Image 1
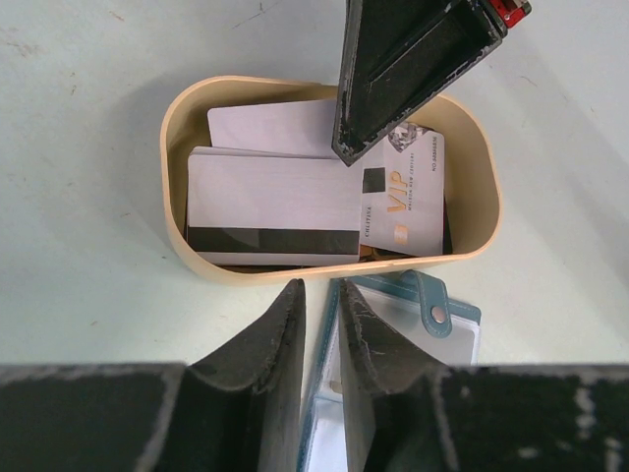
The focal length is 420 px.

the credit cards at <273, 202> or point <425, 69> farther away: credit cards at <273, 202>
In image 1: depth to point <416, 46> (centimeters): 17.6
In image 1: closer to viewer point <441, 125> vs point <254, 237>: point <254, 237>
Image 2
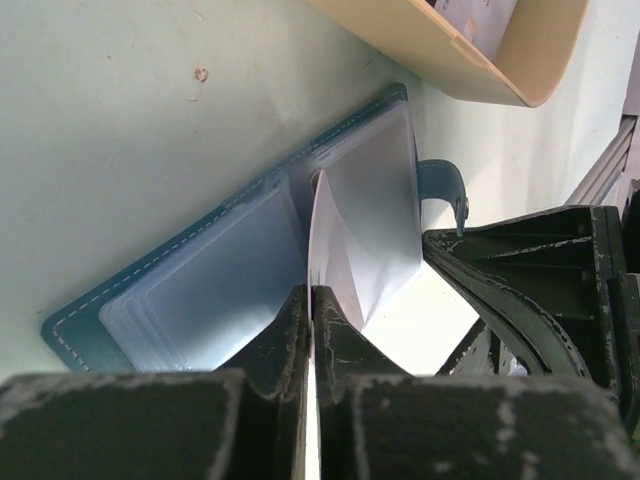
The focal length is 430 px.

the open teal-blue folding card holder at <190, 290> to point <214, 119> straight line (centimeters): 5.0
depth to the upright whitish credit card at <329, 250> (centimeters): 16.7
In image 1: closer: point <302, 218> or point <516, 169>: point <302, 218>
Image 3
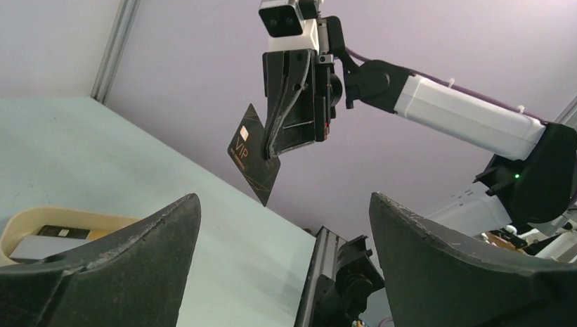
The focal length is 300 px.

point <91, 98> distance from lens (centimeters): 78.1
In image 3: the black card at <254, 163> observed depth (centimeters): 26.2
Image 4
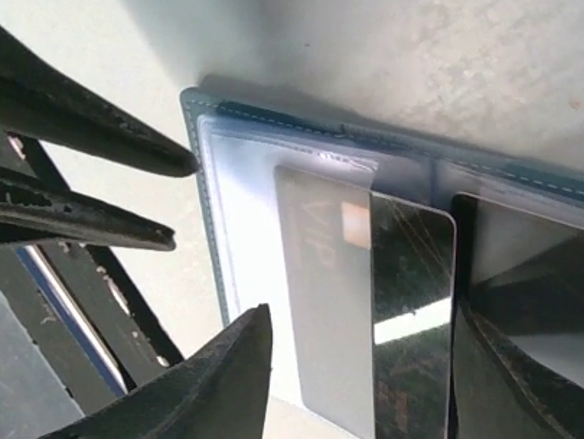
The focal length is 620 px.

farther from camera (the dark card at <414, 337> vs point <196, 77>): point <196, 77>
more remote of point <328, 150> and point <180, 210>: point <180, 210>
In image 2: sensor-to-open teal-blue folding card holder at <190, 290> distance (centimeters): 12.4
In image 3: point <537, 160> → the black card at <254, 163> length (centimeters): 33.8
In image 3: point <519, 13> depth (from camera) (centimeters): 61.4
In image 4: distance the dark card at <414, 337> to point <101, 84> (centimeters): 13.9
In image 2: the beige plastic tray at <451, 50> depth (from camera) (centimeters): 13.5
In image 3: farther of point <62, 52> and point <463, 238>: point <62, 52>
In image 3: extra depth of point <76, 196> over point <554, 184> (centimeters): 11.8
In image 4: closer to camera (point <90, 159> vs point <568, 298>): point <568, 298>
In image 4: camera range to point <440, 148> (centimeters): 14.0
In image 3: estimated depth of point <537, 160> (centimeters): 35.6
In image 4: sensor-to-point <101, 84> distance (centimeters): 22.3
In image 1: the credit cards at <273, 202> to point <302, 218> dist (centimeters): 1.6
